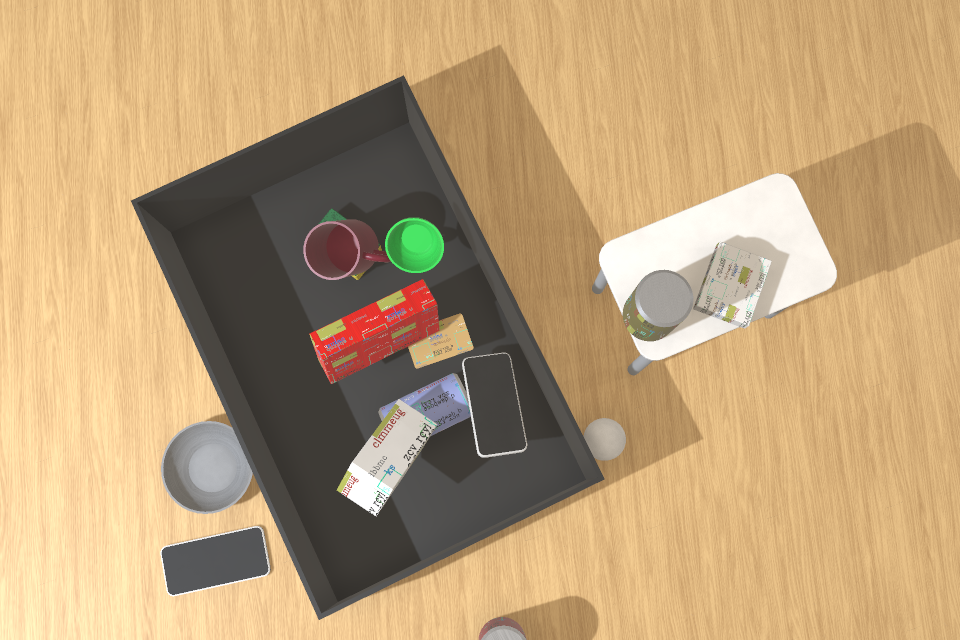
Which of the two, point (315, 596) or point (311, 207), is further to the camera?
point (311, 207)

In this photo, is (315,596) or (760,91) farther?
(760,91)

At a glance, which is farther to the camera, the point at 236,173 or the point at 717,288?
the point at 236,173

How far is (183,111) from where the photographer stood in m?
1.699

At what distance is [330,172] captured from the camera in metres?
1.681

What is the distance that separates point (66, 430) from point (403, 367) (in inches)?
19.29

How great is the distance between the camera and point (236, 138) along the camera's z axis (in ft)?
5.553

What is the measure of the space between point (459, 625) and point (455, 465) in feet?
0.726

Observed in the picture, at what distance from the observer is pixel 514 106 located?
1700mm

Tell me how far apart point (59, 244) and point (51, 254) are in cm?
1.9

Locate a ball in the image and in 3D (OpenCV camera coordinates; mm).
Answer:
(605,439), at (173, 165, 1561)

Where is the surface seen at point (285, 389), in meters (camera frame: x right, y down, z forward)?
(-0.279, 0.100, 1.629)

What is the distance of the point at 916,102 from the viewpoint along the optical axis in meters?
1.701

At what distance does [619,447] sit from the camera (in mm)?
1570

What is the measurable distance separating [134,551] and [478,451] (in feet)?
1.674

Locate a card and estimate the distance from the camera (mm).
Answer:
(442, 342), 1581 mm

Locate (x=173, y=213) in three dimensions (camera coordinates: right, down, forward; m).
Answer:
(-0.432, -0.150, 1.599)

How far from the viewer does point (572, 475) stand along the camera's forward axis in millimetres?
1610

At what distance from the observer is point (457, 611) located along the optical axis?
5.192 ft
